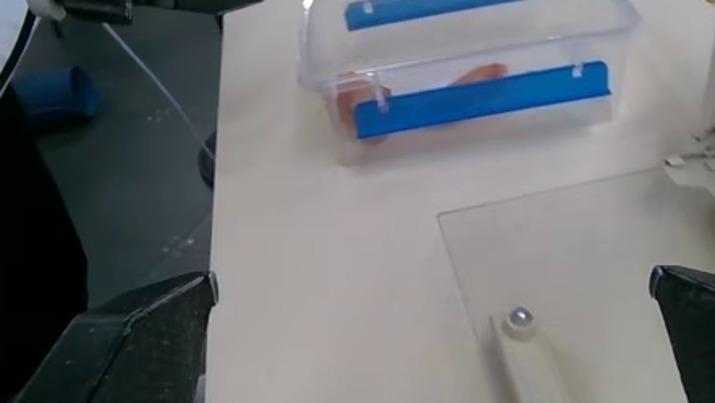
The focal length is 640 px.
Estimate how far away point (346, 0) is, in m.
0.463
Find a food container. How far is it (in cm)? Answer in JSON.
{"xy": [503, 49], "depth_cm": 36.6}
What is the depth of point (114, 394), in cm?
6.6
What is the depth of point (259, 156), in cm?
43.4
